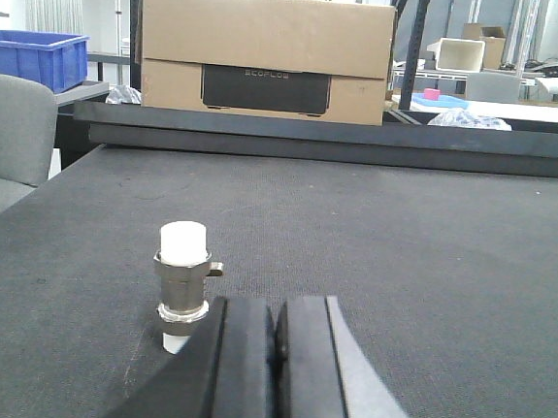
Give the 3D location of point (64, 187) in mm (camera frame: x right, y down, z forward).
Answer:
(-306, -31, 680)

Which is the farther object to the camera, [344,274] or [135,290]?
[344,274]

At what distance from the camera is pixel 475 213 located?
2.316ft

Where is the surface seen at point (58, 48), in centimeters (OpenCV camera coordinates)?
(-65.4, -47.6, 140.6)

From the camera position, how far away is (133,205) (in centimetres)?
62.9

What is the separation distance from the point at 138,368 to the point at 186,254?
0.292ft

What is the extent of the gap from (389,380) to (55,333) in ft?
0.830

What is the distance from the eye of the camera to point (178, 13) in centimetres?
84.2

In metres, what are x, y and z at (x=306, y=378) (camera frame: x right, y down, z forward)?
(0.004, 0.028, 0.080)

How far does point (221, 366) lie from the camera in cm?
8.3

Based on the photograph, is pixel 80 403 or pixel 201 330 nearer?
pixel 201 330

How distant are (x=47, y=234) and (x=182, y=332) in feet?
0.891

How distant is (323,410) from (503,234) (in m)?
0.634

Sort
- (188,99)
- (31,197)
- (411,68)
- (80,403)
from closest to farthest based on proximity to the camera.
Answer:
(80,403)
(31,197)
(188,99)
(411,68)

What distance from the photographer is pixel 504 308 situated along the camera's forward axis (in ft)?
1.516

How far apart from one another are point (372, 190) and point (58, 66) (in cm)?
109.9

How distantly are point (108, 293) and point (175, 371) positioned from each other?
14.72 inches

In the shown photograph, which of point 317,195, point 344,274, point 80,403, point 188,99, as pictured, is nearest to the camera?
point 80,403

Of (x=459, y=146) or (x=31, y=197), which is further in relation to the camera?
(x=459, y=146)

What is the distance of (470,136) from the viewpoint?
0.899 meters

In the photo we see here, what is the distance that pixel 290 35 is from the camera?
33.82 inches

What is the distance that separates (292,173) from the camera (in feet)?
2.703

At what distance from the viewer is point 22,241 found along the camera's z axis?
1.682 feet
